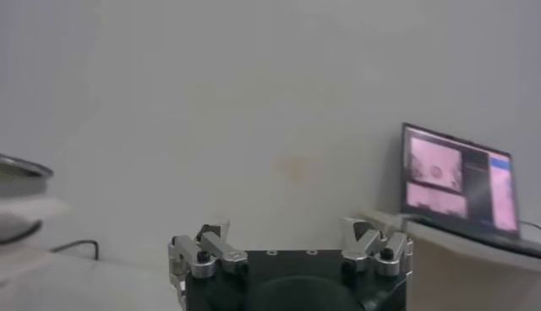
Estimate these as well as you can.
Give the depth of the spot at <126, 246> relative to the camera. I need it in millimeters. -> around 651 millimetres
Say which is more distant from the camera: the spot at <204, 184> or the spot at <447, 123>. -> the spot at <447, 123>
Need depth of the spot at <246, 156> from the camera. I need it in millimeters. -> around 696 millimetres
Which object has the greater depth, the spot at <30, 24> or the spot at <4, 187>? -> the spot at <30, 24>
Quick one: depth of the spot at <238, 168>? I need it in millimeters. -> around 693 millimetres
